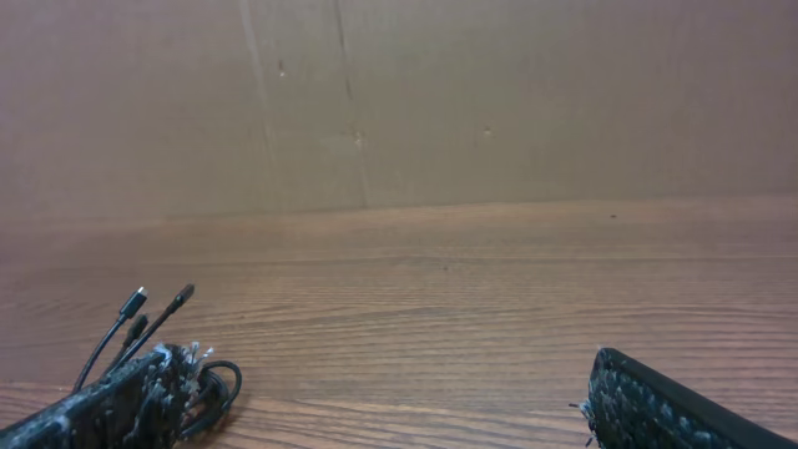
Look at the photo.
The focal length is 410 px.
What's the straight-line gap from fingertip to the coil located at 206,381, in m? Tell me briefly. 0.296 m.
